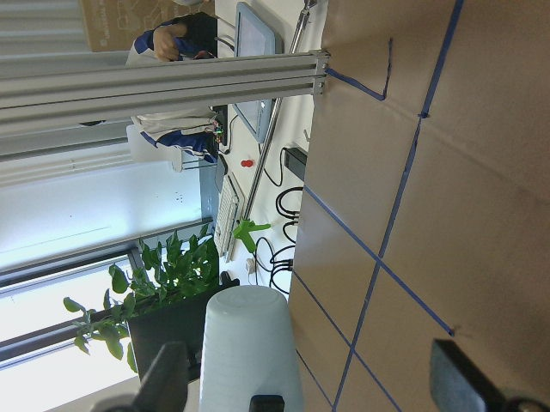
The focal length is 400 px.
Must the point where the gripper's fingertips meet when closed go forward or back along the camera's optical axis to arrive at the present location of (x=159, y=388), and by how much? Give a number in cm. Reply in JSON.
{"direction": "back", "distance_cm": 4.6}

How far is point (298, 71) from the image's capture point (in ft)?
2.038

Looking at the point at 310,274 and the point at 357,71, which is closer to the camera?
the point at 357,71

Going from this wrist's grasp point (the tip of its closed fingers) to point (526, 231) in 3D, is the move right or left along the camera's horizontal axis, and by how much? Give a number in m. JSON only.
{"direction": "right", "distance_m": 0.250}

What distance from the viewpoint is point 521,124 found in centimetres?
39.9

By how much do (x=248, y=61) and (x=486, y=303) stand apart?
0.454 m

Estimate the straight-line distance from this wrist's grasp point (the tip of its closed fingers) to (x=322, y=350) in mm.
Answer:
816

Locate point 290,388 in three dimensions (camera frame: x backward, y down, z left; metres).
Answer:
(-0.319, 0.149, -0.008)

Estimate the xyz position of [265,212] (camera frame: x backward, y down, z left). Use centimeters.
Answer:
(-119.5, 2.6, 4.4)

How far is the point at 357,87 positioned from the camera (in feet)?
1.966

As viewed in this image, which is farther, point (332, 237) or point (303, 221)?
point (303, 221)

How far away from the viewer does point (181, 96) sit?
555mm

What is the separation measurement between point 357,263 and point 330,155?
0.653 ft

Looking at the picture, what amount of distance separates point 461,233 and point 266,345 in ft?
0.998

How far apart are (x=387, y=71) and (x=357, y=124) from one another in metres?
0.100

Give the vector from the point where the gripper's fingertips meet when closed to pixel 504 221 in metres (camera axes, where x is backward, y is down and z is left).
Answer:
(-0.279, -0.041, -0.238)

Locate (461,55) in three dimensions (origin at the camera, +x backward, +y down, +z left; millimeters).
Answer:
(-438, -164, -201)

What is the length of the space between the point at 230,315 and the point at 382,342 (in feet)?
1.508

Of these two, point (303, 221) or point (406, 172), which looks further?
point (303, 221)

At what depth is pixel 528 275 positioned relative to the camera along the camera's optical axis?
428mm

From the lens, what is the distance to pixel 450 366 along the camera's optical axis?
0.420 feet

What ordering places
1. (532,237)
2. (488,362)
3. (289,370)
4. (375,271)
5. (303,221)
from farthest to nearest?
1. (303,221)
2. (375,271)
3. (488,362)
4. (532,237)
5. (289,370)

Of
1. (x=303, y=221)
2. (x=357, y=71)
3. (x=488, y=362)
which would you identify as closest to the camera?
(x=488, y=362)

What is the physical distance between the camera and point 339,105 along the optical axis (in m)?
0.650

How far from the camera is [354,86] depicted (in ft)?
1.986

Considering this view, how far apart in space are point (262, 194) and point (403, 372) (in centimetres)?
65.8

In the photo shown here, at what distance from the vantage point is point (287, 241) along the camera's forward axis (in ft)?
3.623
